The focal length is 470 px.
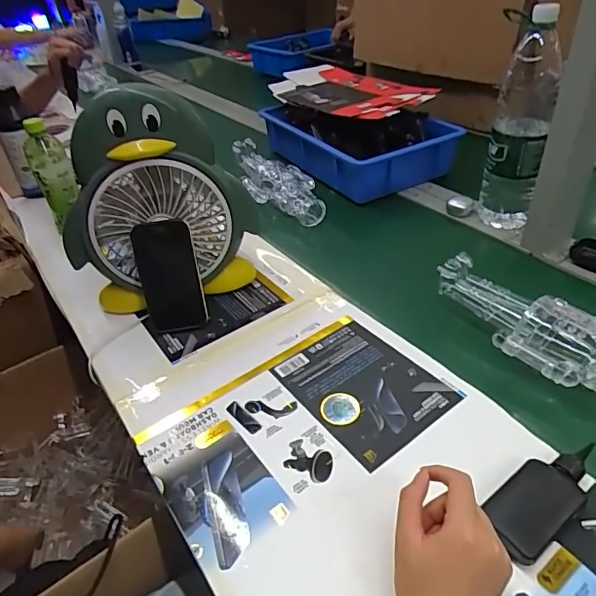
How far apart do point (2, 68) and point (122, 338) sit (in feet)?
6.18

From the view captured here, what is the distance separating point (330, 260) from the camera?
885 millimetres

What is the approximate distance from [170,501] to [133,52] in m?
2.16

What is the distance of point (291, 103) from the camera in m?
1.07

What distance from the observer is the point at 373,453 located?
485 mm

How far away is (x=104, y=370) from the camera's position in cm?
60.6

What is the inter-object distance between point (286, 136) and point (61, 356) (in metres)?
0.66

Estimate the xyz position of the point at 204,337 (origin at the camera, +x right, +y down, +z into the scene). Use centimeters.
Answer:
(-12.9, 5.4, 65.0)

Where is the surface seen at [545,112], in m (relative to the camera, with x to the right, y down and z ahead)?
(0.391, -0.294, 0.750)

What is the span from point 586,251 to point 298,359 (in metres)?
0.47

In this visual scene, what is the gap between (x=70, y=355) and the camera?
864 mm

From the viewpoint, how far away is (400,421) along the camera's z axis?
1.681 feet

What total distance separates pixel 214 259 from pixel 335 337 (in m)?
0.21

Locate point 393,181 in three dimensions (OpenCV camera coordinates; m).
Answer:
(0.185, -0.228, 0.925)

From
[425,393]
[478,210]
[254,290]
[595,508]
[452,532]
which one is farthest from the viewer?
[478,210]

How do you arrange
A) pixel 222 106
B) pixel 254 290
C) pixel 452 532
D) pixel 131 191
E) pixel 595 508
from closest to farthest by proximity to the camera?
pixel 452 532 → pixel 595 508 → pixel 131 191 → pixel 254 290 → pixel 222 106

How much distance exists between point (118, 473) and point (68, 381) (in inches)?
7.65

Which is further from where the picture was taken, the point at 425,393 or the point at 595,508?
the point at 425,393

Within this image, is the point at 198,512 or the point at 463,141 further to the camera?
the point at 463,141

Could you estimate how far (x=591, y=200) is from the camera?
100.2 cm

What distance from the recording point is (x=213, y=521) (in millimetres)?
443

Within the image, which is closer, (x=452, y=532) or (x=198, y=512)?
(x=452, y=532)

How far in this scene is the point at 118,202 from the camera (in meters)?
0.61
